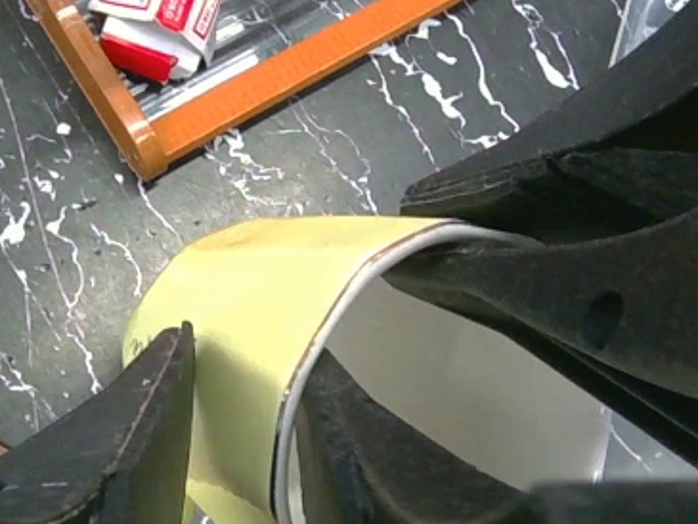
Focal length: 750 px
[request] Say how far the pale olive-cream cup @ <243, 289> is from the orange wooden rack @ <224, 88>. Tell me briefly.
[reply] About 22.5cm apart.
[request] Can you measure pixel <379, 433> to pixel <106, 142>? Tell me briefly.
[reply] Roughly 30.1cm in a straight line.
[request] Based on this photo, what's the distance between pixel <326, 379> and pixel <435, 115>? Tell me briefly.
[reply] Looks like 32.2cm.
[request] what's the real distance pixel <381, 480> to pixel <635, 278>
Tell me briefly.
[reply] Around 4.2cm, point to point.
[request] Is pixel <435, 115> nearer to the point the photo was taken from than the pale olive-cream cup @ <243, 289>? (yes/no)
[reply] no
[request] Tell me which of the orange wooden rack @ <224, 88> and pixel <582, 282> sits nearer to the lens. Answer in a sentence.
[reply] Pixel <582, 282> is closer.
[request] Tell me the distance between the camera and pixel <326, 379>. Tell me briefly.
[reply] 11.1cm.
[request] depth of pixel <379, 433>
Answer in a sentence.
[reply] It's about 9.2cm away.
